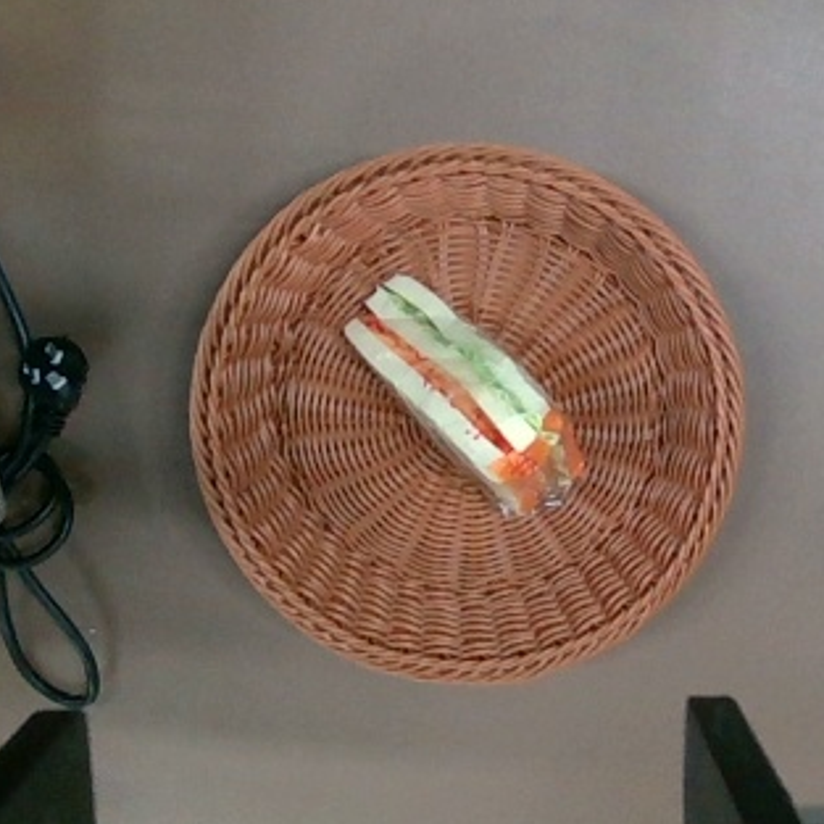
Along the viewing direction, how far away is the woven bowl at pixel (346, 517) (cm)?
approx. 59 cm
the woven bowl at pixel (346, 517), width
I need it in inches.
approx. 11 in
